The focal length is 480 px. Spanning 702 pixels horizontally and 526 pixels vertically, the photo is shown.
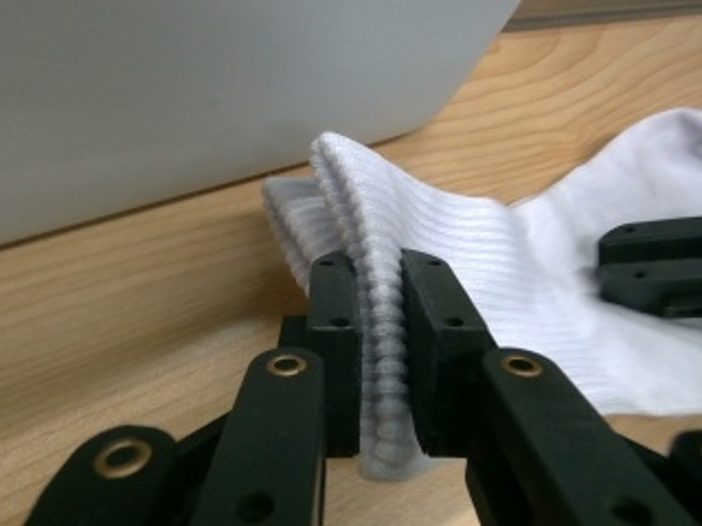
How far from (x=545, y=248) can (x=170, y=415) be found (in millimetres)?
191

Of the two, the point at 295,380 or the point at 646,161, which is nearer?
the point at 295,380

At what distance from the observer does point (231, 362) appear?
17.6cm

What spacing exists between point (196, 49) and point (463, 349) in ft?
0.370

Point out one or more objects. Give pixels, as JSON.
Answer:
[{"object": "sock", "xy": [481, 250]}]

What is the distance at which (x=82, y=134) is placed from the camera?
0.138 m

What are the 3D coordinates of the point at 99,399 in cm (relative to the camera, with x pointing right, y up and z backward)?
(-8.3, -4.5, -15.2)

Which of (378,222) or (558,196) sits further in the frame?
(558,196)

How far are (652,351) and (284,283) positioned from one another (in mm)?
180

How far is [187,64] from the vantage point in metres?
0.137

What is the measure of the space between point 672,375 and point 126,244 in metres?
0.256

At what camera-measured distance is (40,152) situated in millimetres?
135

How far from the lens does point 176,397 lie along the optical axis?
16.2 centimetres

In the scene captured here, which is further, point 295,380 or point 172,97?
point 172,97

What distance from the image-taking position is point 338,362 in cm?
7.9

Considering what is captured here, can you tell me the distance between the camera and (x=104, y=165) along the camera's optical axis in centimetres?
15.3

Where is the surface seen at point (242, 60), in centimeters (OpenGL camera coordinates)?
(-3.4, 6.4, -14.7)

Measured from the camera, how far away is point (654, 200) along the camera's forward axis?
11.22 inches
